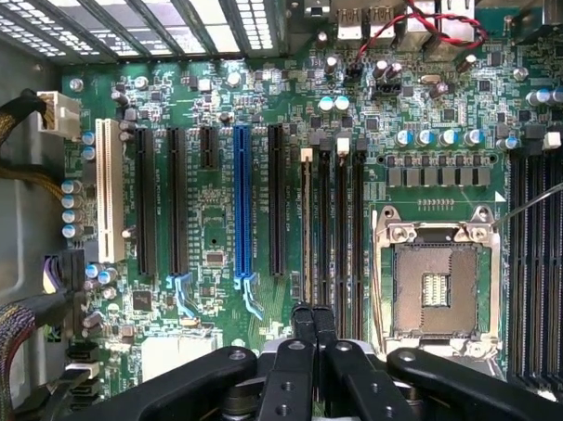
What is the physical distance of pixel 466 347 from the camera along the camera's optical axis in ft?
0.72

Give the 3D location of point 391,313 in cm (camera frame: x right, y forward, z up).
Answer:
(6.7, 22.1, -6.3)

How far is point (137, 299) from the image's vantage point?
0.23 m

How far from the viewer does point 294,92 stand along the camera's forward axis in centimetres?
22.3

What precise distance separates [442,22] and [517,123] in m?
0.08

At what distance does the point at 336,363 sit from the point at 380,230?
0.13 m

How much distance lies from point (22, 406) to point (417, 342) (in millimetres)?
238

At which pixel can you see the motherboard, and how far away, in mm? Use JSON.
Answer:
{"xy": [216, 218], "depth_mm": 227}

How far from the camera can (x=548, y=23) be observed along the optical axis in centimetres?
19.1

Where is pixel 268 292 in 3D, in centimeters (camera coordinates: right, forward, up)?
(-0.8, 22.7, -5.1)

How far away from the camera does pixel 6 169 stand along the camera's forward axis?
18.5 cm

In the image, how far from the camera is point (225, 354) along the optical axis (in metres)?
0.10

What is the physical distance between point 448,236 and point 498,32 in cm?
12.3

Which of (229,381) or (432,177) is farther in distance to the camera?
(432,177)

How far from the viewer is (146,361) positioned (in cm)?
22.4

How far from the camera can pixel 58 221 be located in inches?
8.94

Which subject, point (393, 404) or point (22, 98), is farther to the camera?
point (22, 98)

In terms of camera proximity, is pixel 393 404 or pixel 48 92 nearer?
pixel 393 404
